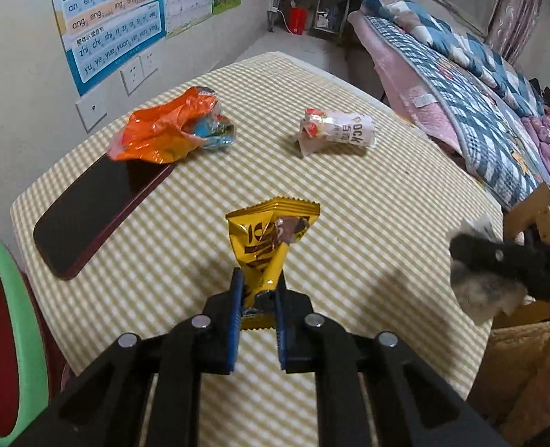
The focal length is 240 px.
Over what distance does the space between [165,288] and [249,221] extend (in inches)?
3.85

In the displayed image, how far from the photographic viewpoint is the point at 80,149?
0.707 feet

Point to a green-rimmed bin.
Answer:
[22, 321]

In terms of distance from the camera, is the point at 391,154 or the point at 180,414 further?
the point at 391,154

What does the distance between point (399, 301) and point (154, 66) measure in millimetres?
857

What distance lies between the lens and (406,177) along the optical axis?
27.0 centimetres

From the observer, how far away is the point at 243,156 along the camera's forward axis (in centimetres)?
24.3

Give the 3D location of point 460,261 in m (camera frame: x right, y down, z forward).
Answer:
(0.126, 0.027, 0.126)

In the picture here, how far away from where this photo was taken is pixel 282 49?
1450mm

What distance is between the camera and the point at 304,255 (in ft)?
0.655

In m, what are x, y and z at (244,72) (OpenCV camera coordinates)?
(-0.047, -0.246, 0.334)

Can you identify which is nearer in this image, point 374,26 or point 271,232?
point 271,232

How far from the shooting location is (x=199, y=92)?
7.62 inches

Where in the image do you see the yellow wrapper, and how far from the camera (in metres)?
[270,239], 0.118 metres

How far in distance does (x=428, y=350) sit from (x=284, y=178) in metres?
0.223

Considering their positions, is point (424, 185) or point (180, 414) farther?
point (424, 185)

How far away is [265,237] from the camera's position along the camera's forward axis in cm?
11.9

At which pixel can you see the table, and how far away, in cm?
(378, 223), 22.8 cm

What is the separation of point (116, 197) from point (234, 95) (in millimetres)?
213

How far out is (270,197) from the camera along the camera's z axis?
8.73 inches
